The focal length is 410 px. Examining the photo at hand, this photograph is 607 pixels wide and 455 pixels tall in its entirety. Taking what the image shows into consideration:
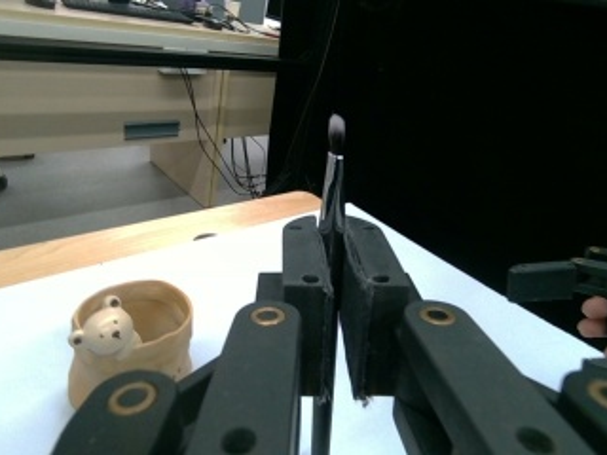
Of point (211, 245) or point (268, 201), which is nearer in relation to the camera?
point (211, 245)

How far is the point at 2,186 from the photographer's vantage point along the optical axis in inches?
64.82

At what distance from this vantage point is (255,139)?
6.418 ft

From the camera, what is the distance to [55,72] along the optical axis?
3.995ft

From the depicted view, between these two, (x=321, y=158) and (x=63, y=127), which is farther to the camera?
(x=321, y=158)

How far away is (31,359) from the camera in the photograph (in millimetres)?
313

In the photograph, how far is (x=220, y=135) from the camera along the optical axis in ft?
5.597

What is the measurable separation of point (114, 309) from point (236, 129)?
160.3 cm

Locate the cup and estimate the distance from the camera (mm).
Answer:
(131,336), 244 mm

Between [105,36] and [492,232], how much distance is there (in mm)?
1297

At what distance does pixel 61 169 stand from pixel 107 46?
1063mm

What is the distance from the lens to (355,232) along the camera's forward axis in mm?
101

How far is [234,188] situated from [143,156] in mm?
674

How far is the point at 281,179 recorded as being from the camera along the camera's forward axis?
163.4 cm

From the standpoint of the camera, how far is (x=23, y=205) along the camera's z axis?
1585 millimetres

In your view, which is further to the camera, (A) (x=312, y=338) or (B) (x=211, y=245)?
(B) (x=211, y=245)

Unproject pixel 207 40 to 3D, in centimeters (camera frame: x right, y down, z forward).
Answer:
(-33.7, -65.7, 143.2)

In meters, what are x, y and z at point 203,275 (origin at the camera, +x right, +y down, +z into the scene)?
(-0.109, 0.053, 0.446)
